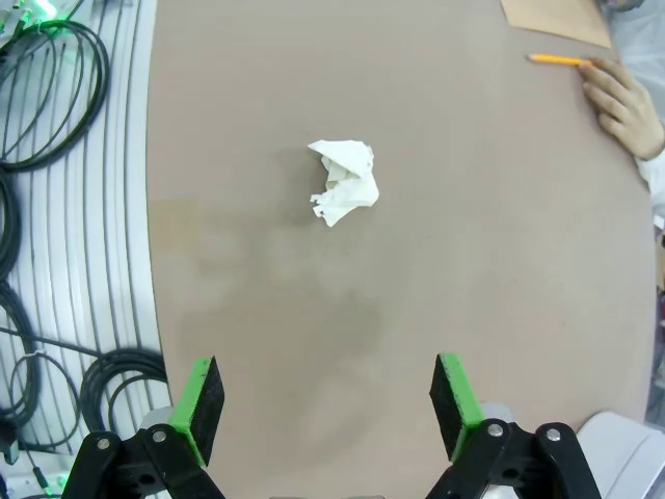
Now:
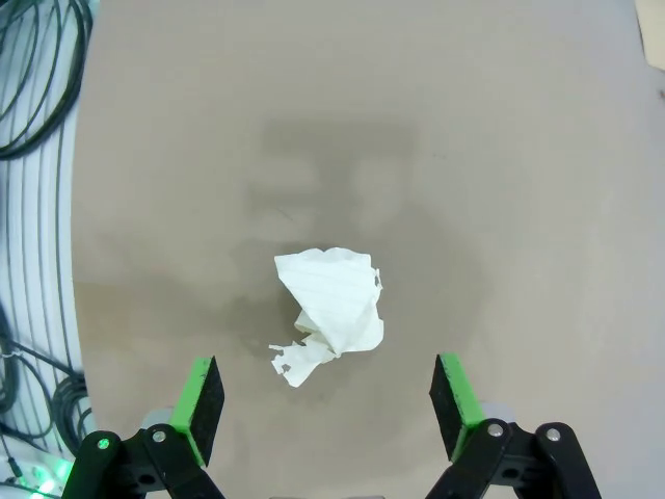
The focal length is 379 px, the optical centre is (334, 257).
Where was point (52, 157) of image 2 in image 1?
[77, 161]
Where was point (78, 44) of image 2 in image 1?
[95, 70]
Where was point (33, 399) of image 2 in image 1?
[57, 400]
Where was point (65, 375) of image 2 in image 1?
[94, 359]
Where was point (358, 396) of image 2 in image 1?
[371, 246]
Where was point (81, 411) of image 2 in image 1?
[110, 395]
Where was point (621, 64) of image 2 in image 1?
[491, 28]
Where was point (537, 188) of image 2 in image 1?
[450, 102]
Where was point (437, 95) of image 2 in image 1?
[380, 58]
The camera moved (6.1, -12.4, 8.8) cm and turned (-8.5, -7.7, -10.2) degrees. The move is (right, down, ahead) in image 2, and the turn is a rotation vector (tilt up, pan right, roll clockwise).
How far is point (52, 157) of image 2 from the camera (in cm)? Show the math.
In image 1: (77, 161)
Lens distortion: too large to triangulate
Depth ~ 31.5 cm
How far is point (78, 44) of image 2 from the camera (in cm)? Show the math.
In image 1: (95, 70)
Lens distortion: too large to triangulate
Depth ~ 28.6 cm
